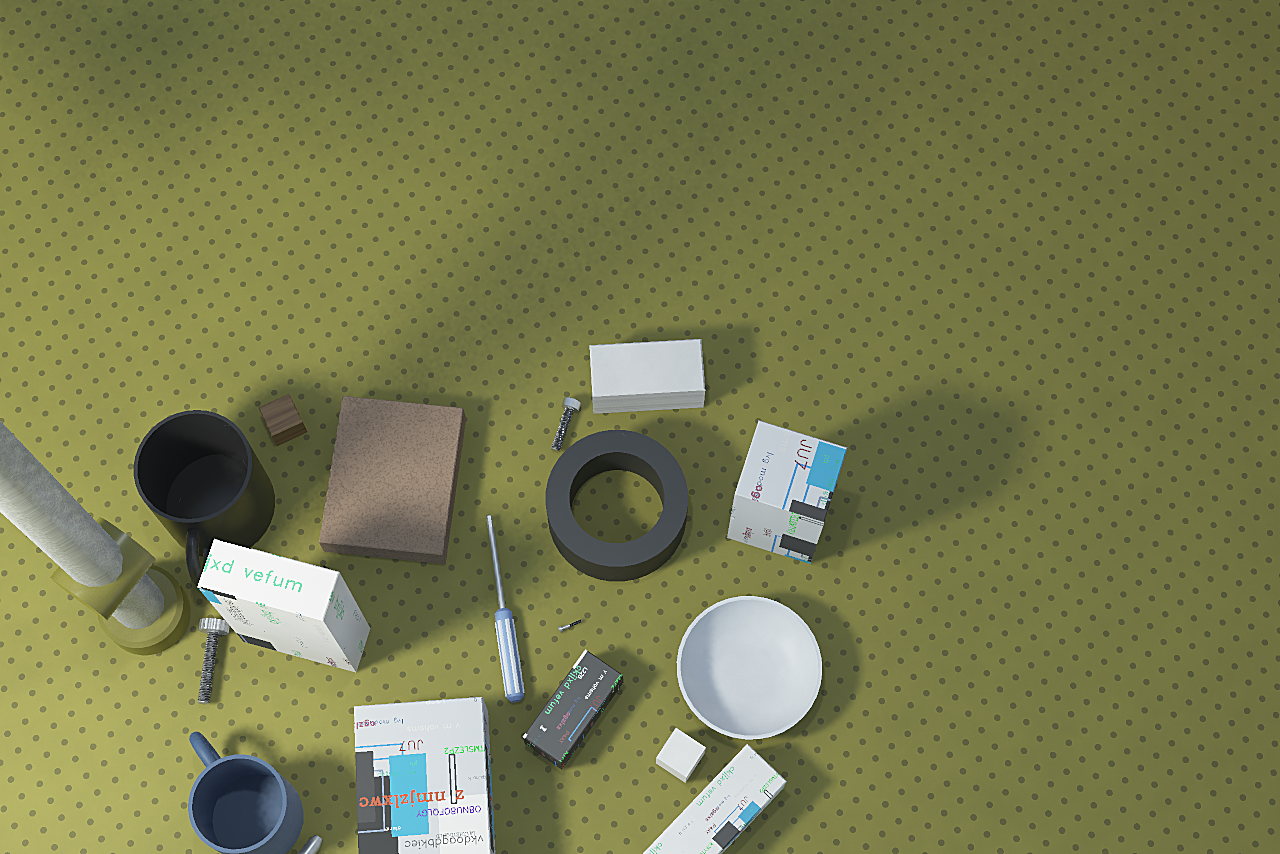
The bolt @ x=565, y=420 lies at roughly 1.65m from the camera.
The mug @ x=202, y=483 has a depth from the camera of 1.63m.
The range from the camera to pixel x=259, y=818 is 1.55m.
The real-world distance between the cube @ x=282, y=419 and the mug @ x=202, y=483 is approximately 0.09m.
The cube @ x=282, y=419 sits 1.63m from the camera.
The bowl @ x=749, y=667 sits 1.59m from the camera.
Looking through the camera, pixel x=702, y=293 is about 1.69m away.
